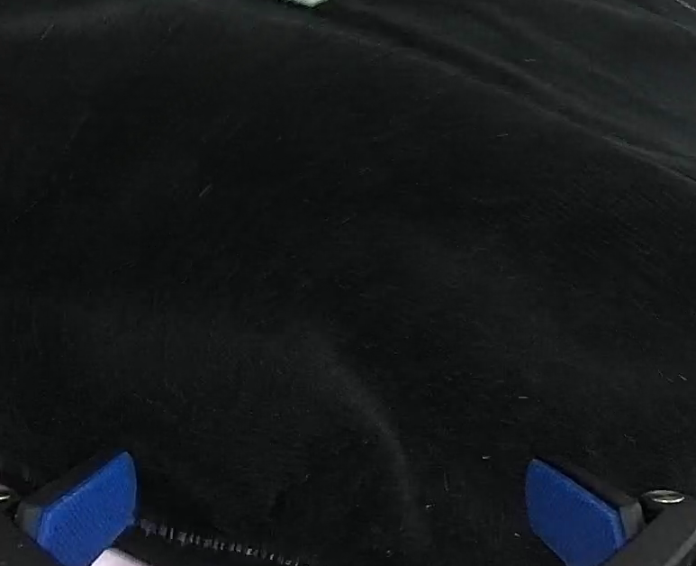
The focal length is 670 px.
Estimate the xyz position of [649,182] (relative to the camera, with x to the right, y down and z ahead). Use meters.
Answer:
(0.124, -0.042, 0.256)

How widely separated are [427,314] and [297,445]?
6.0cm

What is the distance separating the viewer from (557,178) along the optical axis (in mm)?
241

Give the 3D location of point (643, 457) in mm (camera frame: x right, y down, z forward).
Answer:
(118, 68, 243)

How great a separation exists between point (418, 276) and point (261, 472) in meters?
0.081

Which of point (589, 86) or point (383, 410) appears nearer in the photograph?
point (383, 410)

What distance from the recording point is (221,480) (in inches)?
7.66

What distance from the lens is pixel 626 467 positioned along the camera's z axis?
24.0cm

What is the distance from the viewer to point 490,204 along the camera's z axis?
9.08 inches

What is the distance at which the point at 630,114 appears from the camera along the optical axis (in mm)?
342

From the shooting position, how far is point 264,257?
0.206m

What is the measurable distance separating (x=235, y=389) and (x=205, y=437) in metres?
0.017

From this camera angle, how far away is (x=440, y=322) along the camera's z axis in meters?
0.222

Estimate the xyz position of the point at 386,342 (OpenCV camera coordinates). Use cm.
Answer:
(1.2, 1.9, 21.6)

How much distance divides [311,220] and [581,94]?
195 millimetres

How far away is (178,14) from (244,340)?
115 mm

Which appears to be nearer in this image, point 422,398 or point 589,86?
point 422,398

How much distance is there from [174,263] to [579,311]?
14.6 cm

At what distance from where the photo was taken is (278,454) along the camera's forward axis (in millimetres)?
199

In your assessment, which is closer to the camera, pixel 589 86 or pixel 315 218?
pixel 315 218

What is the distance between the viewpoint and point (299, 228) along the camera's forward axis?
0.207 meters
